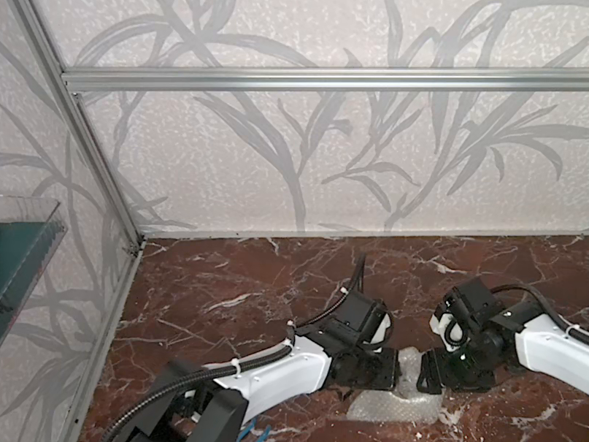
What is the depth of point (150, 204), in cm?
119.8
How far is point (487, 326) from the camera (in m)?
0.70
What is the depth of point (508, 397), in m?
0.98
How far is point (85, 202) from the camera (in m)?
1.09
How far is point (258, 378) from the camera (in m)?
0.56
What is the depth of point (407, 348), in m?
0.94
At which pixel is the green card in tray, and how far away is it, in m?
(19, 257), 0.696 m
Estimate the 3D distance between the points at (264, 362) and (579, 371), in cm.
34.5
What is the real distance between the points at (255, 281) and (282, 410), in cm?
31.0
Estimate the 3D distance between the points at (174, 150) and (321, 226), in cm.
35.9
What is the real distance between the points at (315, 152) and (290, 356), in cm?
59.8
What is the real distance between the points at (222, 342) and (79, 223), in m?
0.37
